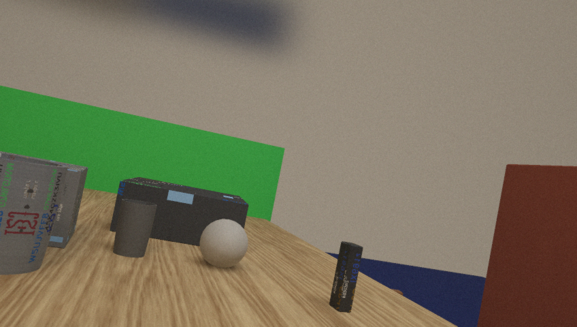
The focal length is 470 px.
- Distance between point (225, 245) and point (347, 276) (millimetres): 125
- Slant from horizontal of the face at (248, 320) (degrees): 0
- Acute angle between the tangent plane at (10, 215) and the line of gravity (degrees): 2
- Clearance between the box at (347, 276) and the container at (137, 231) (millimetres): 181
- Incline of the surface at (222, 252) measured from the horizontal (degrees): 77
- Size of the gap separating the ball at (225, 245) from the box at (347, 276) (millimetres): 102
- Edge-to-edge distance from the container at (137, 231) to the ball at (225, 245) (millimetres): 48
